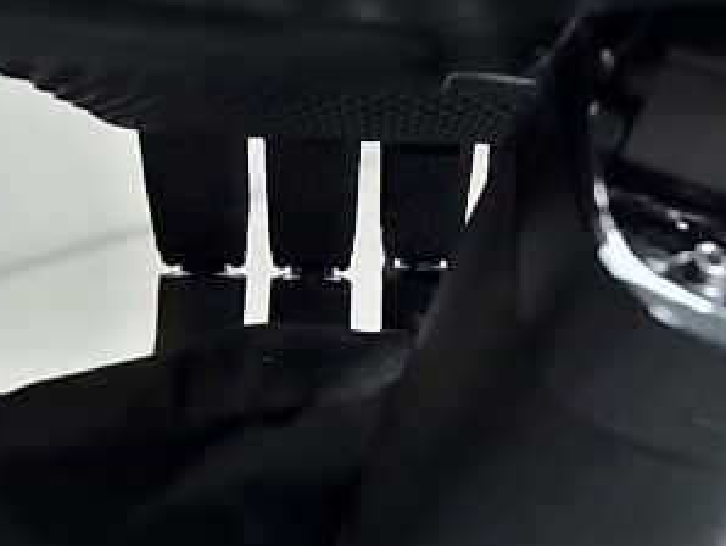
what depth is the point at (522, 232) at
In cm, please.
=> 6.0 centimeters.
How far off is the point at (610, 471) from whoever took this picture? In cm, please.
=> 6.2 centimeters.
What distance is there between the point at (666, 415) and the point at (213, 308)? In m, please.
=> 0.103 meters.
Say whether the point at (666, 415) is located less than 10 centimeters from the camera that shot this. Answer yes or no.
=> Yes.
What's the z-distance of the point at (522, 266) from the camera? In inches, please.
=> 2.4 inches.
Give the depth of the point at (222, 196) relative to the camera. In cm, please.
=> 13.8 centimeters.
